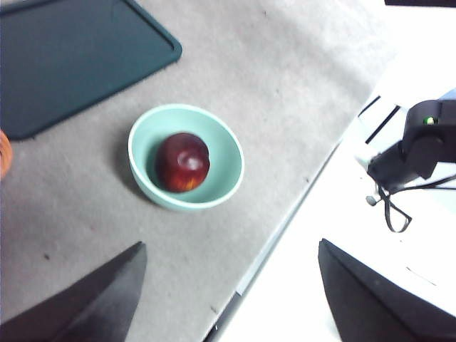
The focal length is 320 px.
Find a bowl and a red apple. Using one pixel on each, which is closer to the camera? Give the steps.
Bowl: at (167, 120), depth ≈ 36.1 cm
Red apple: at (182, 154), depth ≈ 32.2 cm
Depths: 32.2 < 36.1
Closer to the camera: red apple
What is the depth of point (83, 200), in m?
0.32
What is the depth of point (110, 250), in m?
0.31
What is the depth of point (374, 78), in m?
0.67
